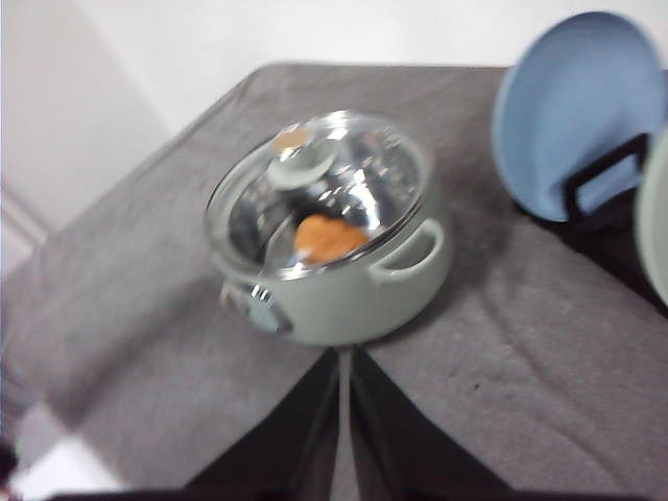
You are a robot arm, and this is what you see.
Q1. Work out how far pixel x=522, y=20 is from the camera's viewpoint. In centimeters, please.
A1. about 70.8 centimeters

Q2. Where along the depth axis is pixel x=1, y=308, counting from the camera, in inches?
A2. about 29.2 inches

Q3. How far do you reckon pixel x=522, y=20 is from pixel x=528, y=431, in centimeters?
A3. about 59.8 centimeters

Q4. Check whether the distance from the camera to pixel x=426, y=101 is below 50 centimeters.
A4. no

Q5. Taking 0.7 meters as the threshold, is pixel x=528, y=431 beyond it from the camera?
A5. no

